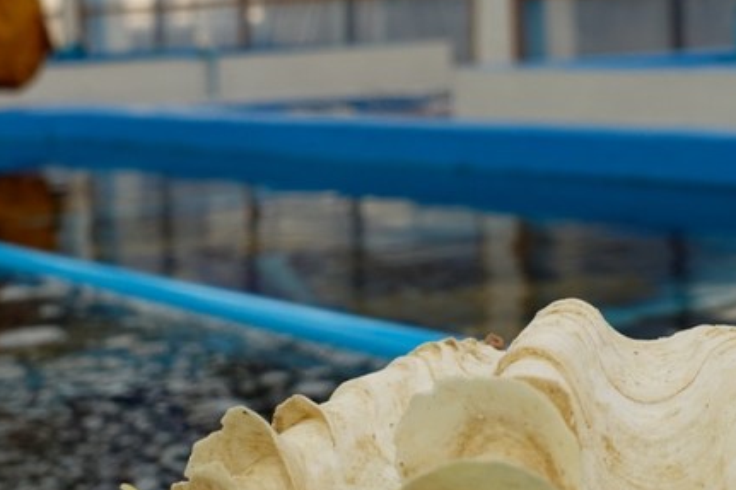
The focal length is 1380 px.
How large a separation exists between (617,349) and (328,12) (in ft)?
48.1

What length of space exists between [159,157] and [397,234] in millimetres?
3087

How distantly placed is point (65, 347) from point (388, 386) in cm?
186

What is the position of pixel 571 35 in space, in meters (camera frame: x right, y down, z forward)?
(1.85, -1.92, 12.61)

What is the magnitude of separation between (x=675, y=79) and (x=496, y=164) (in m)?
1.82

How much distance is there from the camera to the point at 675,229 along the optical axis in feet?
12.5

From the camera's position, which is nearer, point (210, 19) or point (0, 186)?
point (0, 186)

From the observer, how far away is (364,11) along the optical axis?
14.7 metres

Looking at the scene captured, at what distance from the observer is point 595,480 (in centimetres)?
57

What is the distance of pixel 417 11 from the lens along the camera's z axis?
1412 centimetres

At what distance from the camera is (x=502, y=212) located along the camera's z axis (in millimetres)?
4383

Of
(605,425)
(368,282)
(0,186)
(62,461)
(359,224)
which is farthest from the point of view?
(0,186)

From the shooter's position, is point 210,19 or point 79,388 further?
point 210,19

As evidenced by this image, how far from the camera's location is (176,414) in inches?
76.6

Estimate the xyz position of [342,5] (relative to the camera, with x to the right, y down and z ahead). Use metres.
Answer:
(-0.28, -2.60, 14.94)

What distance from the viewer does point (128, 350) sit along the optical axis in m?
2.40

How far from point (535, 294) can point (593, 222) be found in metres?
1.18

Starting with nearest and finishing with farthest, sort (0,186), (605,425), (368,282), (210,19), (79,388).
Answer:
(605,425) → (79,388) → (368,282) → (0,186) → (210,19)

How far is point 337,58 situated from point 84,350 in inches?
414

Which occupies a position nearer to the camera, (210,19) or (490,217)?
(490,217)

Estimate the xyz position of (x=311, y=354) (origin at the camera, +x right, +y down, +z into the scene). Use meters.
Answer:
(-0.09, 0.18, 2.25)

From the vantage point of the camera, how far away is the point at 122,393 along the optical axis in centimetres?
210

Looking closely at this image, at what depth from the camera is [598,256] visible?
135 inches
